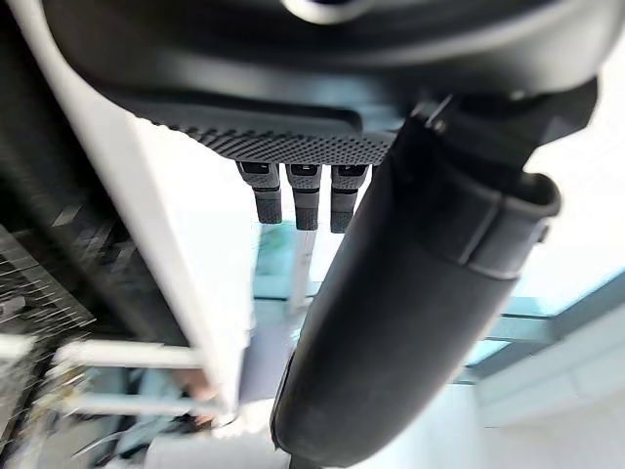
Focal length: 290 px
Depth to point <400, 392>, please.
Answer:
6.7 centimeters
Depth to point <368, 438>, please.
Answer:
7.8 centimeters
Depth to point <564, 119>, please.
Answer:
4.6 centimeters
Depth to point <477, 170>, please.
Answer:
4.8 centimeters
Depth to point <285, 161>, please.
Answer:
9.4 centimeters
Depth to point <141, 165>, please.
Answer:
24.7 centimeters
